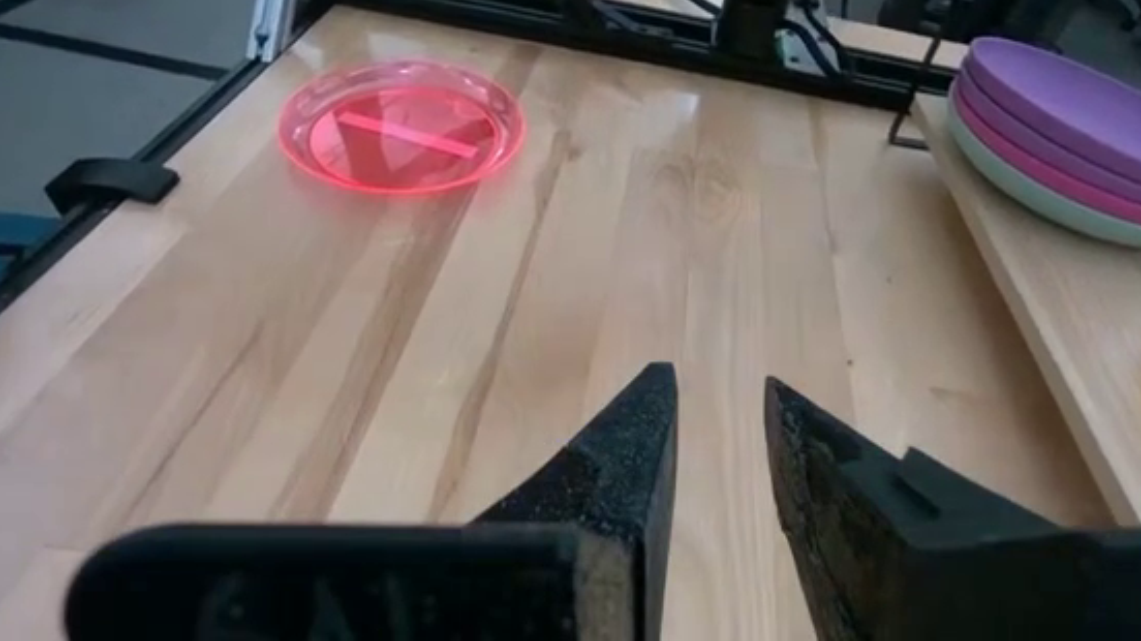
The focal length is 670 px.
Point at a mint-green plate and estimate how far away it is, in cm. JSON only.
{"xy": [1067, 214], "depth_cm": 38.6}
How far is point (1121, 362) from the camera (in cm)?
33.6
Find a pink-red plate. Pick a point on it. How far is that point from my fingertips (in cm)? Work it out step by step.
Where the fingertips would meet: pixel (710, 388), depth ≈ 10.9 cm
Pink-red plate: pixel (397, 127), depth ≈ 45.7 cm
Ahead = object depth - fingertip depth = 45.7 - 10.9 = 34.8 cm
Right of the fingertips ≈ -18.0 cm
Down from the fingertips ≈ -12.0 cm
Distance = √(ahead² + right² + down²) = √(34.8² + (-18.0)² + (-12.0)²) = 41.0 cm
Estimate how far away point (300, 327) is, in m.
0.330
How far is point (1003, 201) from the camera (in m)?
0.420
